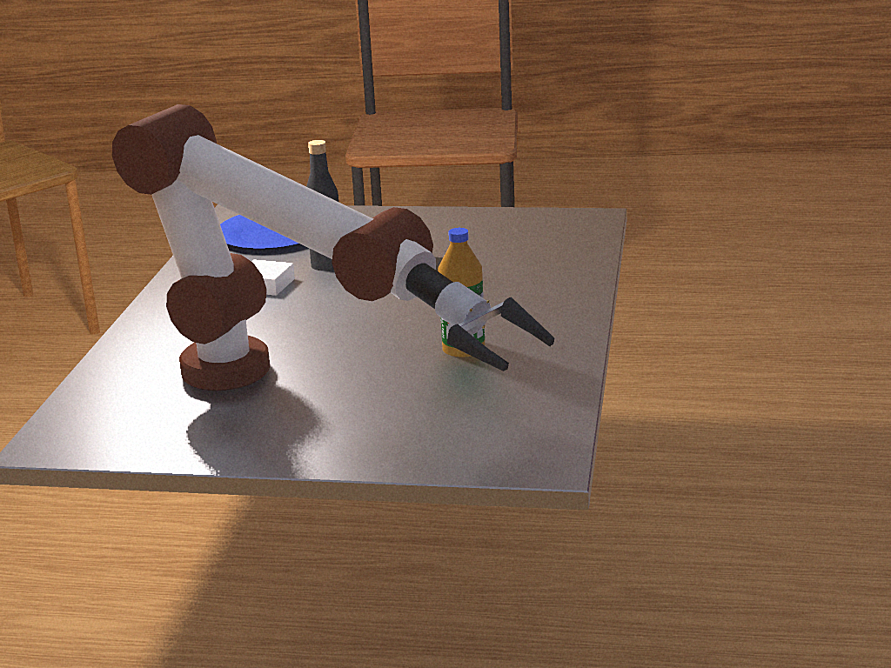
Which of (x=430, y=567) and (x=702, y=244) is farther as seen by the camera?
(x=702, y=244)

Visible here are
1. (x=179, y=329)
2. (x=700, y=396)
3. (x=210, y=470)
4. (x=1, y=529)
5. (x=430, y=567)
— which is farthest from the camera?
(x=700, y=396)

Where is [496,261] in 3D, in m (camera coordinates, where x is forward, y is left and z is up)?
(2.615, -0.092, 0.131)

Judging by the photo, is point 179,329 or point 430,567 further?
point 430,567

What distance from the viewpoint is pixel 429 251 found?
207.1 centimetres

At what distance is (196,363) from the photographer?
220.4 centimetres

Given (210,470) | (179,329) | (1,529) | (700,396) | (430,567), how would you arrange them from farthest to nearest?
1. (700,396)
2. (1,529)
3. (430,567)
4. (179,329)
5. (210,470)

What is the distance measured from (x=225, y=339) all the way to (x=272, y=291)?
1.117 feet

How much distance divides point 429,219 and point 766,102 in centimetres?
247.0

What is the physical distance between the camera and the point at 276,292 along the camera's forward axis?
251.5cm

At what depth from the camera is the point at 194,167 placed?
2.090 metres

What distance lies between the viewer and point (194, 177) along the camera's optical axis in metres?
2.094

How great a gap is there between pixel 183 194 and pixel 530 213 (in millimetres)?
904

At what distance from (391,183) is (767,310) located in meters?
1.561

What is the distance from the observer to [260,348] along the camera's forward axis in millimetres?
2242

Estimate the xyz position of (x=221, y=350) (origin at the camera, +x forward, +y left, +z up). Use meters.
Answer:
(2.193, 0.339, -0.024)

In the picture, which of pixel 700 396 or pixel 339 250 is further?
pixel 700 396

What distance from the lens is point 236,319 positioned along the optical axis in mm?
2170

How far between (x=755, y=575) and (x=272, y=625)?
908 millimetres

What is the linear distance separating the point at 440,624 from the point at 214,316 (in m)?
0.820

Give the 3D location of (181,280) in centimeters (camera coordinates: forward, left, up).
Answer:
(214.2, 39.0, 7.9)

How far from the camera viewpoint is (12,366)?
373.2 cm

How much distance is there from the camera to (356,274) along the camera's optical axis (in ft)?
6.813
